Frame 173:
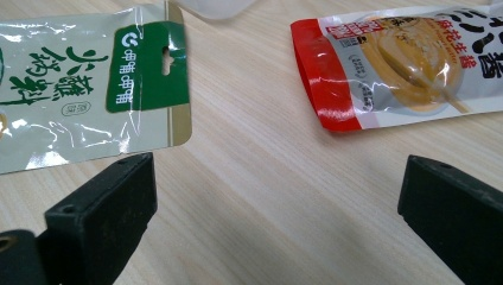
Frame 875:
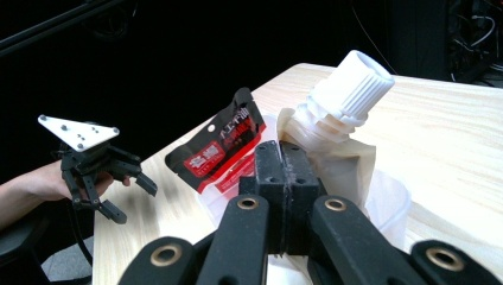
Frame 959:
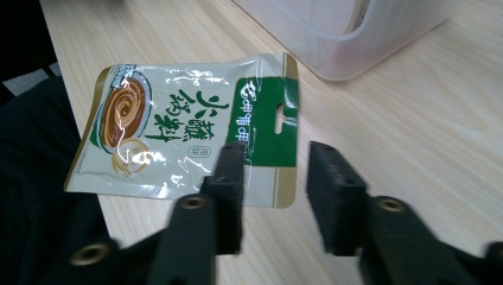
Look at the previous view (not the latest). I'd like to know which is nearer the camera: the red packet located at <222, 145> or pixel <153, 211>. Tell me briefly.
The red packet located at <222, 145> is nearer.
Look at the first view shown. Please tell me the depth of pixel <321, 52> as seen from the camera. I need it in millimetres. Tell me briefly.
It's 154 millimetres away.
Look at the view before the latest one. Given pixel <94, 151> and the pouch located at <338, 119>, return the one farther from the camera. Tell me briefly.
Pixel <94, 151> is more distant.
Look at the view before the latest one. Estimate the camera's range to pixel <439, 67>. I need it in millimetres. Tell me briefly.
The camera is 1166 millimetres from pixel <439, 67>.
